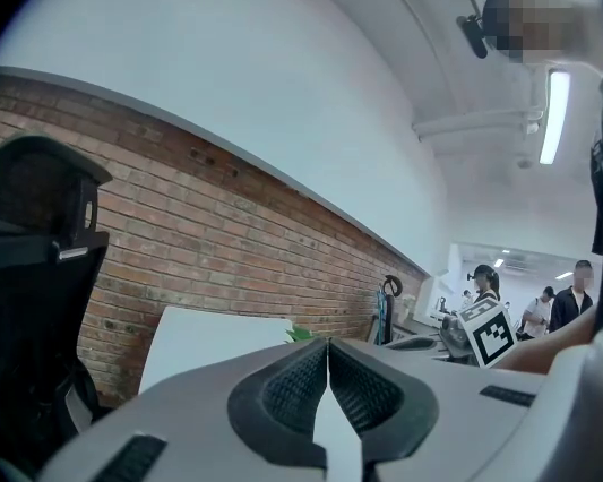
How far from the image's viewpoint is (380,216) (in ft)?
3.836

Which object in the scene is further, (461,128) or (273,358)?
(461,128)

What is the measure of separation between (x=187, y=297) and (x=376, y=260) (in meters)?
1.405

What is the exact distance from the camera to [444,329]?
0.631 ft

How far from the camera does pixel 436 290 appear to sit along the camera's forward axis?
2.320 meters

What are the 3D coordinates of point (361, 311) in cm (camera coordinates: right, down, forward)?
(52.6, 63.3, 138.5)

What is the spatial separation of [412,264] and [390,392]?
2180 mm

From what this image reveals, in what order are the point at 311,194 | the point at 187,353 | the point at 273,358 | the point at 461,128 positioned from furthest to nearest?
the point at 461,128, the point at 311,194, the point at 187,353, the point at 273,358

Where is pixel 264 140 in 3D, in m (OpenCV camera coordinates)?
(-0.161, -0.413, 0.660)

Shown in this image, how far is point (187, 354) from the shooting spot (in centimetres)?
38.7

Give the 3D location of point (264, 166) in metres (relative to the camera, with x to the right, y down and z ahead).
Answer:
(-0.166, -0.322, 0.719)

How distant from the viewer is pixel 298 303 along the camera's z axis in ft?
3.232

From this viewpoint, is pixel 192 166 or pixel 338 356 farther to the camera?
pixel 192 166

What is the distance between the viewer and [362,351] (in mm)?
79

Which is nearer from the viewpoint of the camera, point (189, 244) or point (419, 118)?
point (189, 244)

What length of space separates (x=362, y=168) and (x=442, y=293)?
4480 mm

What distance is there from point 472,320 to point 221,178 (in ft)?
2.913

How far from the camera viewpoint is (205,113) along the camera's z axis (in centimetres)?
52.1

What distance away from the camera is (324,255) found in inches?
42.22

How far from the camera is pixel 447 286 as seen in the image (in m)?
3.361

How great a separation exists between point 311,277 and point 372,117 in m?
1.222

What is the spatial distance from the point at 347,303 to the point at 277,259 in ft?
2.389

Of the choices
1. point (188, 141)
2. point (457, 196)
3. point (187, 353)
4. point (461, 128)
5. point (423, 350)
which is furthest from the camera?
point (457, 196)
